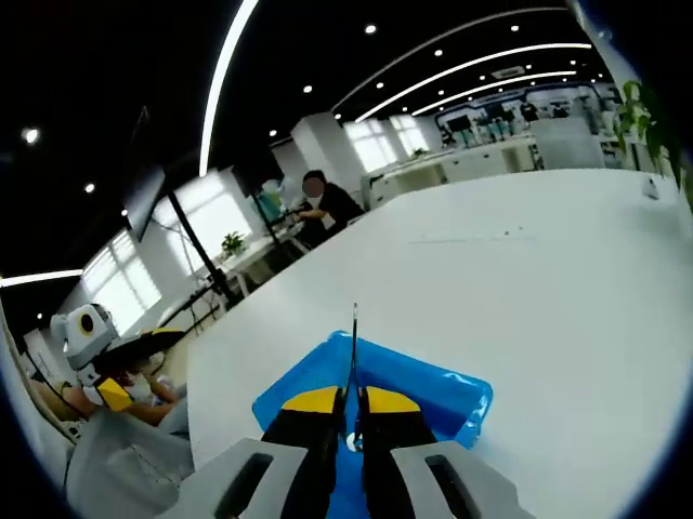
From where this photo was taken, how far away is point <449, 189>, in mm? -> That's 804 millimetres.
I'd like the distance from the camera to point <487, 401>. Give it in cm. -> 9.7 centimetres from the camera.
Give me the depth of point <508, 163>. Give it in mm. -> Looks like 1818 millimetres.
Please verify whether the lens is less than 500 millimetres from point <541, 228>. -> Yes
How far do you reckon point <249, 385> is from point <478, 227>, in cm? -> Just about 50.8 centimetres.
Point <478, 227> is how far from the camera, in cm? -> 41.2 centimetres.
